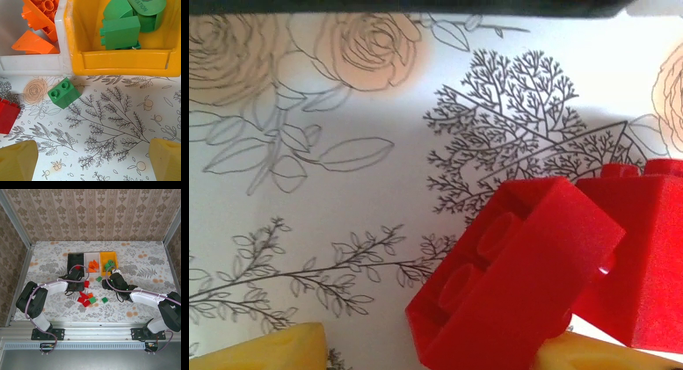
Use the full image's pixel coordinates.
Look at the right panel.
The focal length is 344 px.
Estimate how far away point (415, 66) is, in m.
0.10
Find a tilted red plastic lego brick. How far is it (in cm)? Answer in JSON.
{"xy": [514, 281], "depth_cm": 6.8}
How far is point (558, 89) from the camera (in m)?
0.10
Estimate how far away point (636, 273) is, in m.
0.07
